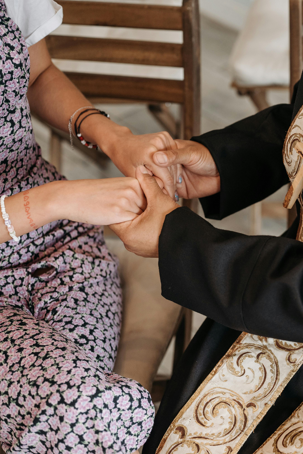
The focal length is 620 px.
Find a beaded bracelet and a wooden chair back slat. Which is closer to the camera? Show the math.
Beaded bracelet: pixel (78, 128), depth ≈ 110.3 cm
Wooden chair back slat: pixel (115, 51), depth ≈ 127.2 cm
Compare the depths: 110.3 < 127.2
Closer: beaded bracelet
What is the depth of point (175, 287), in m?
0.876
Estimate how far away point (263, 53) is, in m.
1.585
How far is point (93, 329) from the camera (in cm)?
97.5
